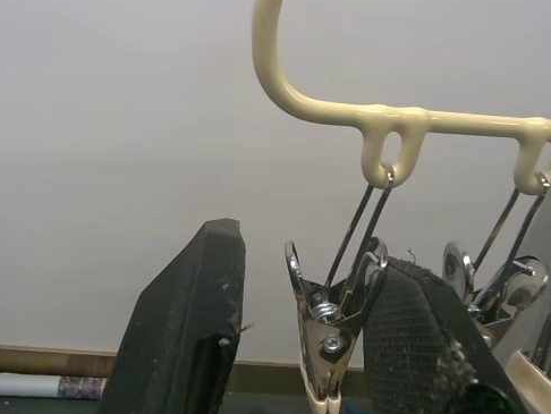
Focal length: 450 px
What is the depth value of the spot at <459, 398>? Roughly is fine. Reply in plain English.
From the viewpoint of this photo, the spot at <459, 398> is 0.06 meters away.
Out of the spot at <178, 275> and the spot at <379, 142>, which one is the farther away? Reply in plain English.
Checking the spot at <178, 275> against the spot at <379, 142>, the farther from the camera turns out to be the spot at <379, 142>.
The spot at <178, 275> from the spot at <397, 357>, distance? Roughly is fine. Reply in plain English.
The straight-line distance between the spot at <178, 275> and the spot at <397, 357> is 0.04 meters.
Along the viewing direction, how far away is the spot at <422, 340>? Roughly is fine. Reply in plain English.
In this image, the depth of the spot at <422, 340> is roughly 0.07 meters.
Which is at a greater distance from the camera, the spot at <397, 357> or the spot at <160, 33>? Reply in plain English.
Looking at the spot at <397, 357> and the spot at <160, 33>, the one further back is the spot at <160, 33>.
